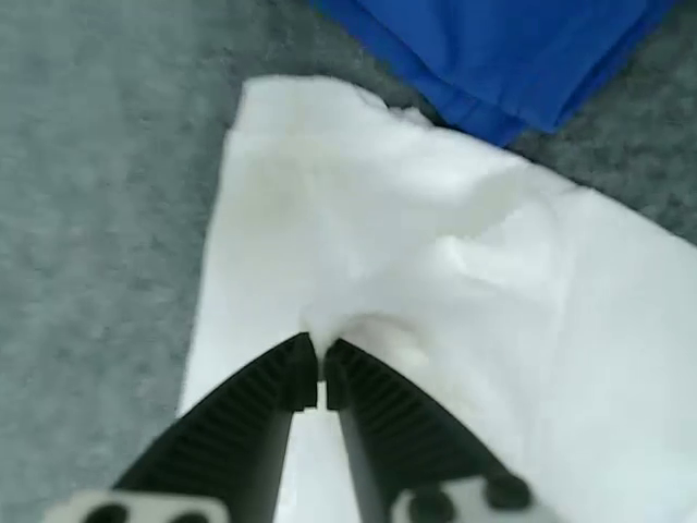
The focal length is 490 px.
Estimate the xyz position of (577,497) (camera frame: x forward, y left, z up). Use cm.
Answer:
(14.7, -7.1, -7.1)

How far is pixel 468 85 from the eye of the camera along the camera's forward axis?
136 millimetres

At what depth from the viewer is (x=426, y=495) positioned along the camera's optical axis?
0.251ft

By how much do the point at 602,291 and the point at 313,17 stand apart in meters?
0.114

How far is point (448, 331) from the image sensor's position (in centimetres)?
14.6

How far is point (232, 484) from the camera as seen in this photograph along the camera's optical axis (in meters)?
0.083

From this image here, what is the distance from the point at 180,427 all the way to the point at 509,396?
0.319 ft

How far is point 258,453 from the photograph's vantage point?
0.090 meters

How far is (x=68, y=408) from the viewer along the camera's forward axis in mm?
205

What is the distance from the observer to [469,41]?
13.1cm

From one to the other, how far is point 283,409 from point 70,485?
0.161 meters

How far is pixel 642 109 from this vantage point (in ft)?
0.446

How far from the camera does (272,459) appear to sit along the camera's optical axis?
99mm

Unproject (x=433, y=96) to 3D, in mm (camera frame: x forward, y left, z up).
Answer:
(142, -28, 46)

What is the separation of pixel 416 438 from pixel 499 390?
64 mm

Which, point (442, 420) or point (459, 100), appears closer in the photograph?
point (442, 420)

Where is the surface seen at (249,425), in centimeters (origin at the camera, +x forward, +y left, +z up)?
(9.7, 1.7, -3.3)

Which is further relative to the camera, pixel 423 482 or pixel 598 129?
pixel 598 129

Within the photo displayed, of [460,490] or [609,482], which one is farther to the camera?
[609,482]

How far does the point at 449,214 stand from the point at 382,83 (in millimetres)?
44
